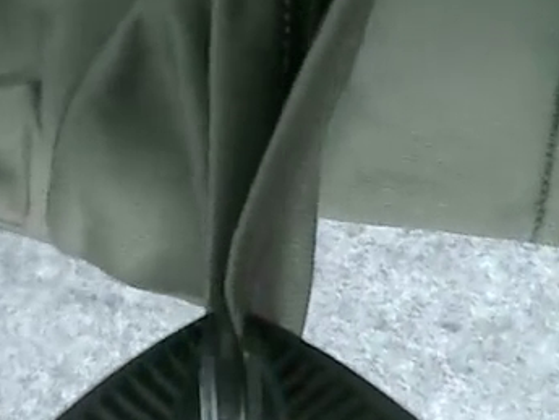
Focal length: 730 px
**Question:** How far off is pixel column 4, row 222 from whoever took this picture (centimeters)?
**Answer:** around 19.5 cm

**Question:** Work out which of pixel column 76, row 383 and pixel column 538, row 7 is closer to the camera.
**Answer:** pixel column 538, row 7

**Question:** depth from camera for pixel column 31, row 263
(in centimeters)
**Answer:** around 20.9 cm

**Question:** the depth at pixel column 404, row 127 (centimeters)?
**Answer:** around 18.7 cm

**Question:** Tell me the distance between the camera and pixel column 101, row 156. (in centimeters)
**Answer:** around 17.2 cm

